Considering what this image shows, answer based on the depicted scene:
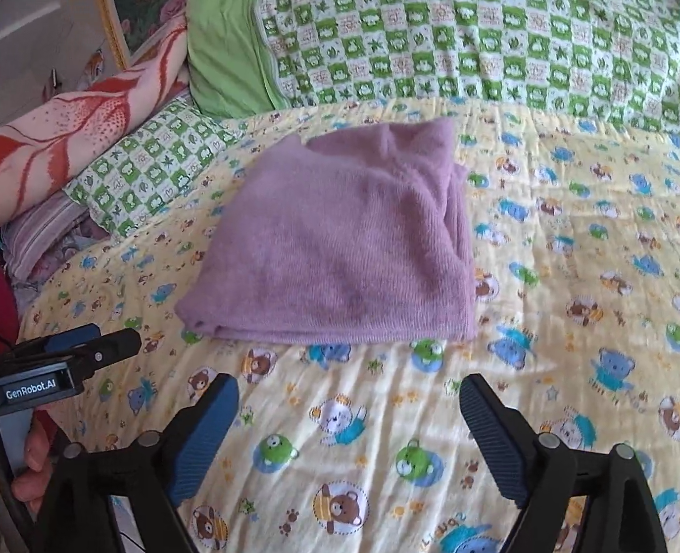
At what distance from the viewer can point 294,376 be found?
0.643 feet

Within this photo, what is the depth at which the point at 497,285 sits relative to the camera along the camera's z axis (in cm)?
21.7

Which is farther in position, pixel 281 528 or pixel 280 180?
pixel 280 180

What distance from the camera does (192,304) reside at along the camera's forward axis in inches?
8.56

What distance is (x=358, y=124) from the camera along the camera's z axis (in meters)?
0.460

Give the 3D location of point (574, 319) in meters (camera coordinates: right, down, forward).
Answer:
(0.172, 0.029, 0.173)

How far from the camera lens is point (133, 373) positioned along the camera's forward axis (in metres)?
0.226

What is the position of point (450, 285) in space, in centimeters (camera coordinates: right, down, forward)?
(6.1, 0.5, 16.2)

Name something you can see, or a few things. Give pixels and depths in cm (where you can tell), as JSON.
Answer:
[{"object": "red-patterned cover", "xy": [70, 130]}, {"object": "folded purple cloth", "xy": [352, 254], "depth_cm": 19.4}]

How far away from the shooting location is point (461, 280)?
0.531 ft

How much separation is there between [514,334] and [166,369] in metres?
0.279

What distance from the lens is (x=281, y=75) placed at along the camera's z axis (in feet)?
1.688

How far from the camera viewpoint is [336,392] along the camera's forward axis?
0.182 m

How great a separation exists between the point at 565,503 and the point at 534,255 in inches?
9.55

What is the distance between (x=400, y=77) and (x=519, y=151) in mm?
265

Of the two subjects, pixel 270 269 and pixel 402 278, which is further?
pixel 270 269

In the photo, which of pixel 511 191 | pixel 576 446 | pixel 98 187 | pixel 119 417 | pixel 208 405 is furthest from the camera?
pixel 98 187

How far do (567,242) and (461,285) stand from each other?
0.557 ft
